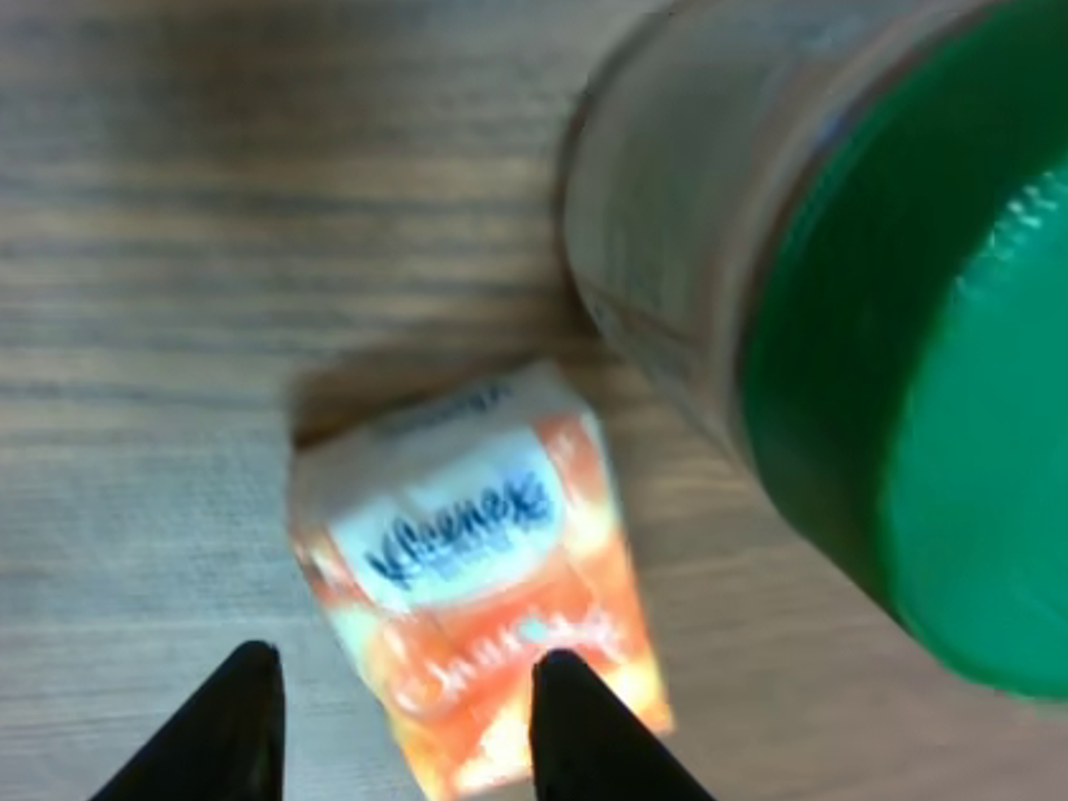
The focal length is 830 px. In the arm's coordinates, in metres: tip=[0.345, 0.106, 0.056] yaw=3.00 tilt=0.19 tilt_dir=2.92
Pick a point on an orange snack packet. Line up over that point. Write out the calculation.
Orange snack packet: pixel (456, 525)
Where the gripper would land: (373, 509)
Gap right in the picture ≈ 0.012 m
Gap up in the picture ≈ -0.002 m
Picture right, in the arm's axes = (cos(yaw), sin(yaw)) = (cos(3.00), sin(3.00)) = (-0.990, 0.141)
Picture up, in the arm's axes = (-sin(yaw), cos(yaw)) = (-0.141, -0.990)
Move = gap right × picture right + gap up × picture up = 0.012 × (-0.990, 0.141) + (-0.002) × (-0.141, -0.990) = (-0.012, 0.004) m
Goal = tip + move = (0.345, 0.106) + (-0.012, 0.004) = (0.333, 0.110) m
Distance to move = √((-0.012)² + 0.004²) = 0.013 m
Already lined up (within 0.02 m)? 0.013 < 0.02, so yes
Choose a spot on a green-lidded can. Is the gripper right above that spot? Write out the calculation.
Green-lidded can: pixel (901, 199)
Where the gripper would land: (373, 509)
Gap right in the picture ≈ 0.038 m
Gap up in the picture ≈ 0.057 m
Picture right, in the arm's axes = (cos(yaw), sin(yaw)) = (cos(3.00), sin(3.00)) = (-0.990, 0.141)
Picture up, in the arm's axes = (-sin(yaw), cos(yaw)) = (-0.141, -0.990)
Move = gap right × picture right + gap up × picture up = 0.038 × (-0.990, 0.141) + 0.057 × (-0.141, -0.990) = (-0.046, -0.051) m
Goal = tip + move = (0.345, 0.106) + (-0.046, -0.051) = (0.299, 0.055) m
Distance to move = √((-0.046)² + (-0.051)²) = 0.069 m
Lined up (within 0.02 m)? 0.069 ≥ 0.02, so no
